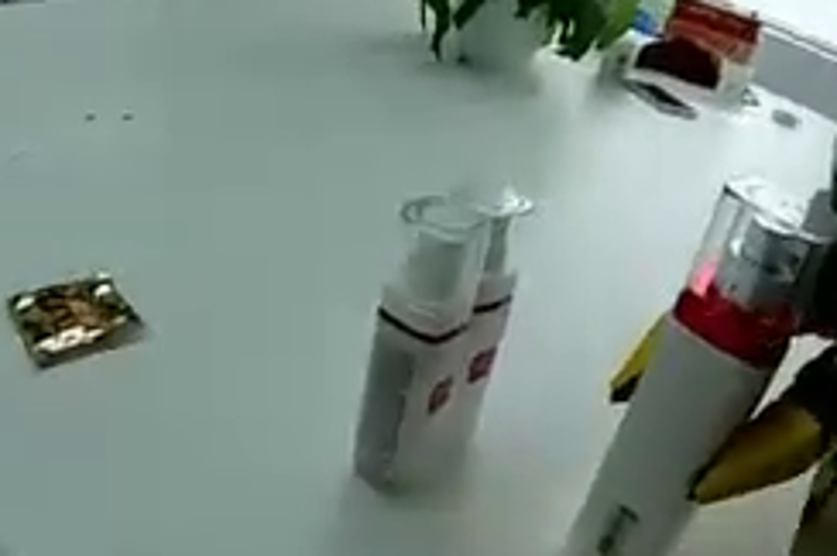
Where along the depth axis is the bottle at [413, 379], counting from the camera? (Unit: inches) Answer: 10.4 in
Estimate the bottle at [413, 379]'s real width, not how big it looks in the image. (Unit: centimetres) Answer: 3.1 cm
